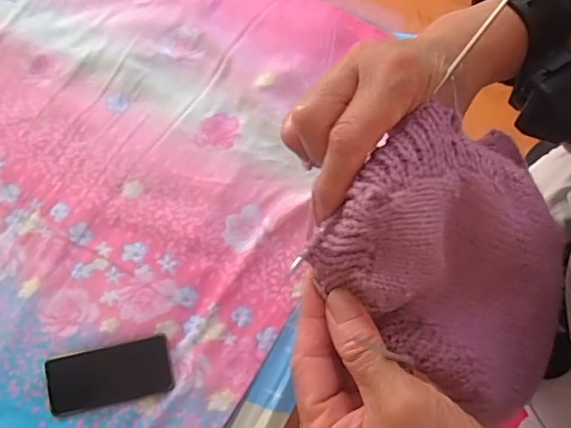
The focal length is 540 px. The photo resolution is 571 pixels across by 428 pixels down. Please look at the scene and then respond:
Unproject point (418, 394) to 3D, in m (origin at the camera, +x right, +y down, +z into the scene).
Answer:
(0.054, 0.074, 0.215)

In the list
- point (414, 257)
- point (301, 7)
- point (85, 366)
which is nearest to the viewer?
point (414, 257)

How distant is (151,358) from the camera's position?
755 mm

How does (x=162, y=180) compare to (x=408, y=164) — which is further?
(x=162, y=180)

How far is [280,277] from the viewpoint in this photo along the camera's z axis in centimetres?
76.8

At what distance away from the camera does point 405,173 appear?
0.230m

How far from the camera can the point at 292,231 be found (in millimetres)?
789

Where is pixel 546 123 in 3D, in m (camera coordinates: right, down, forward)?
(0.154, -0.053, 0.303)

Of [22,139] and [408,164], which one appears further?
[22,139]

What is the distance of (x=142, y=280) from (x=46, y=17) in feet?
1.573

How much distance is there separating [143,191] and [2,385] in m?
0.316

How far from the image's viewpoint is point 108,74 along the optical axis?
2.879ft

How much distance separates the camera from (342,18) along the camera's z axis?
0.850 metres

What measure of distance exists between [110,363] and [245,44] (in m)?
0.510

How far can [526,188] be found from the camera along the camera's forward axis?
0.277 metres

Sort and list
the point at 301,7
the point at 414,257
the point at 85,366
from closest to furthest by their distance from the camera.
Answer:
the point at 414,257 < the point at 85,366 < the point at 301,7

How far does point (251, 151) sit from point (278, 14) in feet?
0.787

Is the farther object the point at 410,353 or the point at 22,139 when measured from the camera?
the point at 22,139

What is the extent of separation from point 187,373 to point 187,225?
0.675ft

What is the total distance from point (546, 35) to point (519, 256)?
13.0 cm

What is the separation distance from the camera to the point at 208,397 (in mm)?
740

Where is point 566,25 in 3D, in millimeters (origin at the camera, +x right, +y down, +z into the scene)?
(165, -111, 301)

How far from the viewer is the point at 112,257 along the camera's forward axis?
31.51 inches
